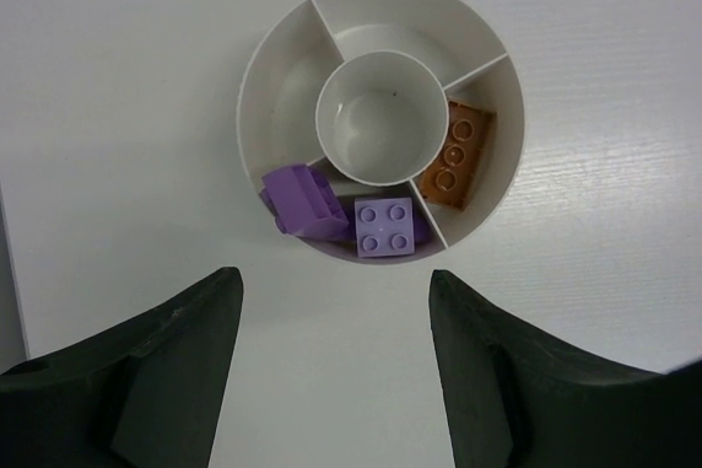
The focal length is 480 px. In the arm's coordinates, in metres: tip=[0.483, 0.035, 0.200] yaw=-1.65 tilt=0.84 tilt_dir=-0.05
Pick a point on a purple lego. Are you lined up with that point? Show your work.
Purple lego: at (385, 221)
Where the gripper would land if lowered vertically: (349, 247)
Offset right in the image ≈ 0.020 m
Offset up in the image ≈ 0.014 m
Image right, in the arm's axes = (cos(yaw), sin(yaw)) = (cos(-1.65), sin(-1.65)) = (-0.079, -0.997)
Image up, in the arm's axes = (-sin(yaw), cos(yaw)) = (0.997, -0.079)
Move = offset right · image right + offset up · image up = 0.020 · (-0.079, -0.997) + 0.014 · (0.997, -0.079) = (0.012, -0.021) m
New position = tip + move = (0.483, 0.035) + (0.012, -0.021) = (0.495, 0.014) m
Distance to move = √(0.012² + (-0.021)²) = 0.024 m
Lined up (within 0.02 m)? 0.024 ≥ 0.02, so no
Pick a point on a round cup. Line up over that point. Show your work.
Round cup: at (382, 113)
Where the gripper would land if lowered vertically: (349, 247)
Offset right in the image ≈ 0.019 m
Offset up in the image ≈ 0.082 m
Image right, in the arm's axes = (cos(yaw), sin(yaw)) = (cos(-1.65), sin(-1.65)) = (-0.079, -0.997)
Image up, in the arm's axes = (-sin(yaw), cos(yaw)) = (0.997, -0.079)
Move = offset right · image right + offset up · image up = 0.019 · (-0.079, -0.997) + 0.082 · (0.997, -0.079) = (0.080, -0.025) m
New position = tip + move = (0.483, 0.035) + (0.080, -0.025) = (0.563, 0.010) m
Distance to move = √(0.080² + (-0.025)²) = 0.084 m
Lined up to begin with (within 0.02 m)? 0.084 ≥ 0.02, so no
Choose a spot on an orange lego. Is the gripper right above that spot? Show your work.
Orange lego: at (444, 182)
Where the gripper would land if lowered vertically: (349, 247)
Offset right in the image ≈ 0.057 m
Offset up in the image ≈ 0.037 m
Image right, in the arm's axes = (cos(yaw), sin(yaw)) = (cos(-1.65), sin(-1.65)) = (-0.079, -0.997)
Image up, in the arm's axes = (-sin(yaw), cos(yaw)) = (0.997, -0.079)
Move = offset right · image right + offset up · image up = 0.057 · (-0.079, -0.997) + 0.037 · (0.997, -0.079) = (0.032, -0.060) m
New position = tip + move = (0.483, 0.035) + (0.032, -0.060) = (0.515, -0.025) m
Distance to move = √(0.032² + (-0.060)²) = 0.068 m
Lined up (within 0.02 m)? 0.068 ≥ 0.02, so no
